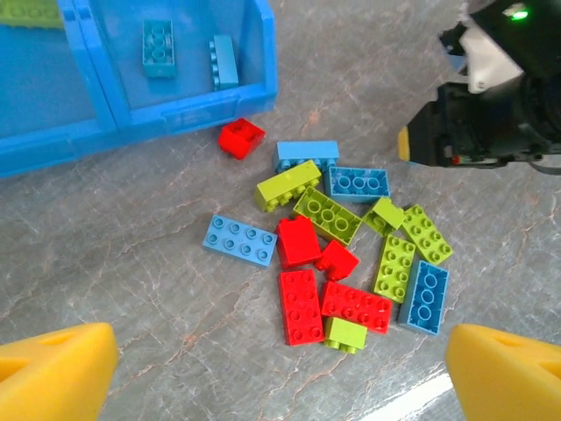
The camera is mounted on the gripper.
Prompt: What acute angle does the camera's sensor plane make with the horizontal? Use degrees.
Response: about 22 degrees

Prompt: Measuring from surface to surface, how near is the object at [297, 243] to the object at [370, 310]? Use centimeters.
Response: about 2.3 centimetres

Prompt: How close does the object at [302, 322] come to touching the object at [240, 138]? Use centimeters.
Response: about 11.9 centimetres

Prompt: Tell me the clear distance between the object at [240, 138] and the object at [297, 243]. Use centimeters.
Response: about 7.5 centimetres

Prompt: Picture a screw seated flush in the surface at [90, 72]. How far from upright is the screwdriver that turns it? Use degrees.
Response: about 60 degrees

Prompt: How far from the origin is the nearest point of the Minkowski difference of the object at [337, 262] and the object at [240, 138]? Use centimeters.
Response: about 11.7 centimetres

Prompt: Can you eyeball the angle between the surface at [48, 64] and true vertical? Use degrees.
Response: about 89 degrees

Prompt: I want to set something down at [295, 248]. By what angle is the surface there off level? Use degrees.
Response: about 1 degree

